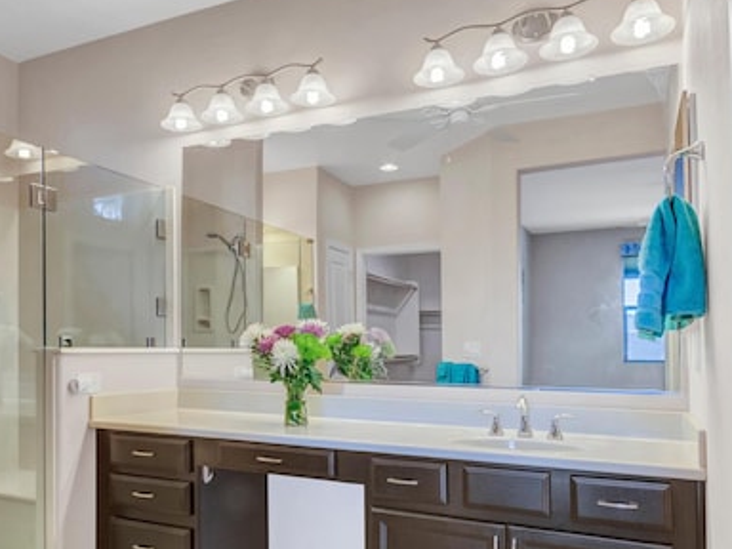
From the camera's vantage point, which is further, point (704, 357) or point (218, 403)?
point (218, 403)

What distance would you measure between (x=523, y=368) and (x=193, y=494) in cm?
143

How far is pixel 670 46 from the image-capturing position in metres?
2.48

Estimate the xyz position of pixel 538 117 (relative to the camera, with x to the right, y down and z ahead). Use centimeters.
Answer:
(67, -61, 265)

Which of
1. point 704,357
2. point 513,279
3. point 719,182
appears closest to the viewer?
point 719,182

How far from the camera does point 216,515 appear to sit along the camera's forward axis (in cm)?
255

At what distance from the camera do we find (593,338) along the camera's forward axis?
2466 mm

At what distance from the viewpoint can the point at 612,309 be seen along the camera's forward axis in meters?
2.45

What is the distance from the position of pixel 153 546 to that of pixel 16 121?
2.70 meters

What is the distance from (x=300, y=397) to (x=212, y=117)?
5.03ft

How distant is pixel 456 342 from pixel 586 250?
61 cm

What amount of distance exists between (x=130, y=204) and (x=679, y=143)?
2.47 m

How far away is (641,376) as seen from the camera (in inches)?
94.1

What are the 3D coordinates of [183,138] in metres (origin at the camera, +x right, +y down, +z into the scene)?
(-0.97, -0.71, 3.35)

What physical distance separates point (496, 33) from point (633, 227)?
0.94 meters

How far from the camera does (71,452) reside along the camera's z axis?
2587mm

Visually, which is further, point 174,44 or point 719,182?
point 174,44

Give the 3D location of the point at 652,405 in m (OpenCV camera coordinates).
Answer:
(1.02, 0.48, 2.33)

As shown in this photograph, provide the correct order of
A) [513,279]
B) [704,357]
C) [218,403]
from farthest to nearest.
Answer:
1. [218,403]
2. [513,279]
3. [704,357]

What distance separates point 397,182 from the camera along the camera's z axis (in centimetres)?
285

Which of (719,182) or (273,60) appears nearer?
(719,182)

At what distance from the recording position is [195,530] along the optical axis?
245 cm

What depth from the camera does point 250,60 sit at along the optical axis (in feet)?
10.6
